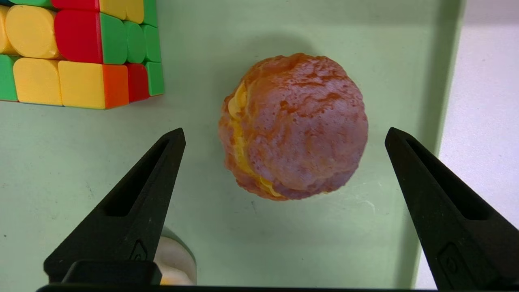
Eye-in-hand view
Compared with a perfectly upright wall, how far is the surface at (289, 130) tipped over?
about 78 degrees
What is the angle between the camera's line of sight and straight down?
about 14 degrees
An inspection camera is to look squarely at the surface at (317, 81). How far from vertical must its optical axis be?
about 44 degrees
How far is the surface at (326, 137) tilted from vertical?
about 82 degrees
